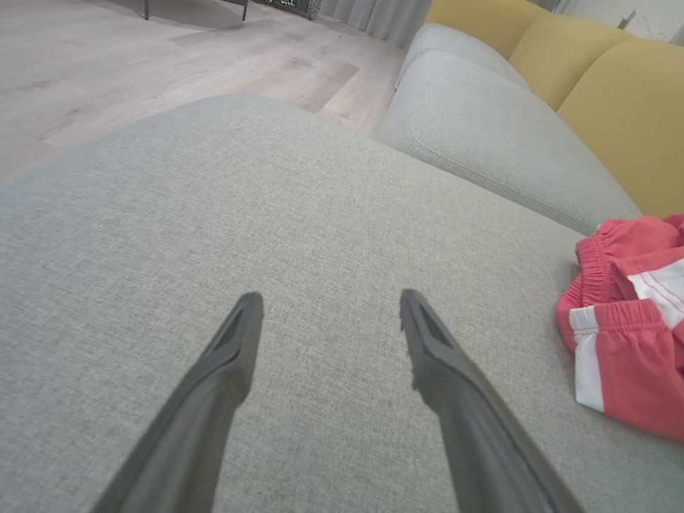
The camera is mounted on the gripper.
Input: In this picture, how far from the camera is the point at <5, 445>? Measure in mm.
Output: Roughly 115mm from the viewpoint.
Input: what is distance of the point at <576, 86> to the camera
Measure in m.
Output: Roughly 1.347m from the viewpoint.
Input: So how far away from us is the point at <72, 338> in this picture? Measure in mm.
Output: The depth is 147mm.
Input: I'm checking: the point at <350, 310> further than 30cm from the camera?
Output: no
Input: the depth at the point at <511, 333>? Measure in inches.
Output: 9.1in.
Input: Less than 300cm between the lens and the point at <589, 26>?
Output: yes
